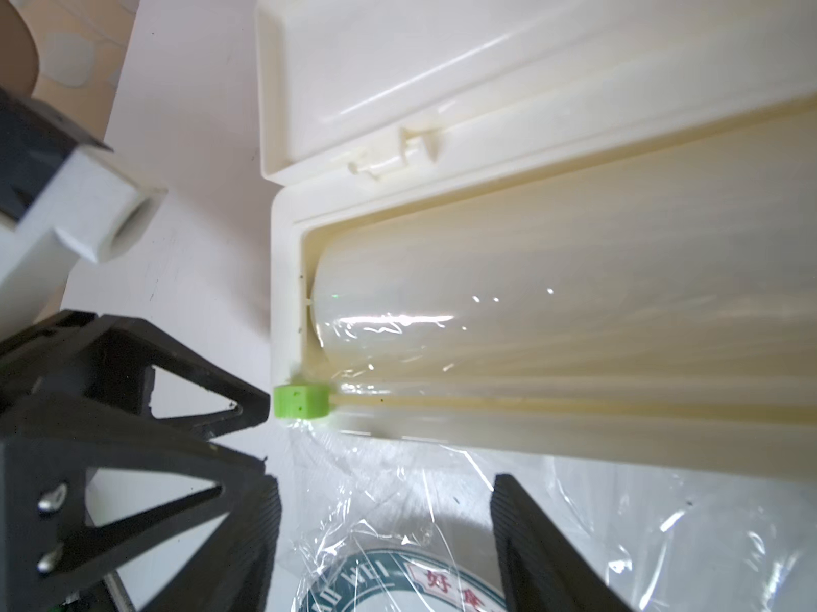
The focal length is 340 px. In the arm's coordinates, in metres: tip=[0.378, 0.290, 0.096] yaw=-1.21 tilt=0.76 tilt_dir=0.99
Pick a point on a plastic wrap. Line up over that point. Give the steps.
Plastic wrap: at (695, 540)
Where the gripper would land: (465, 432)
Offset right in the picture ≈ 0.083 m
Offset up in the picture ≈ -0.026 m
Picture right, in the arm's axes = (cos(yaw), sin(yaw)) = (cos(-1.21), sin(-1.21)) = (0.353, -0.936)
Picture up, in the arm's axes = (-sin(yaw), cos(yaw)) = (0.936, 0.353)
Move = offset right × picture right + offset up × picture up = 0.083 × (0.353, -0.936) + (-0.026) × (0.936, 0.353) = (0.005, -0.087) m
Target = tip + move = (0.378, 0.290) + (0.005, -0.087) = (0.383, 0.203) m
Distance to move = √(0.005² + (-0.087)²) = 0.087 m
Already lined up (within 0.02 m)? 0.087 ≥ 0.02, so no
